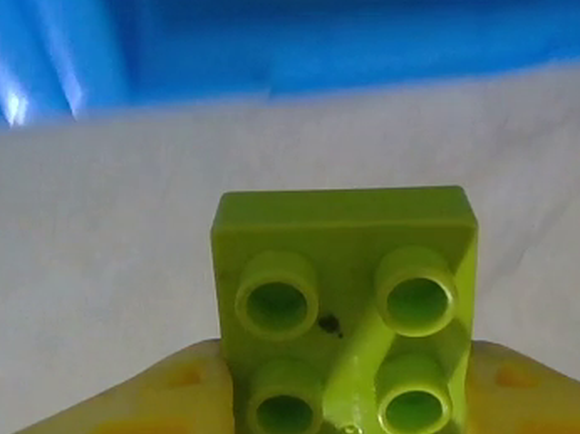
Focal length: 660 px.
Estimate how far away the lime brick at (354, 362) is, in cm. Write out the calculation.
True size ≈ 3.0 cm
Edges: (229, 365), (467, 361)
Size in the image = √((467 - 229)² + (365 - 361)²) = 238 px
Depth = focal length · true size / size in the image = 660 · 3.0 / 238 = 8.3 cm
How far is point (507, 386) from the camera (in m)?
0.077
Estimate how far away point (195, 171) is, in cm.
20.0
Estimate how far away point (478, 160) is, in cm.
21.8
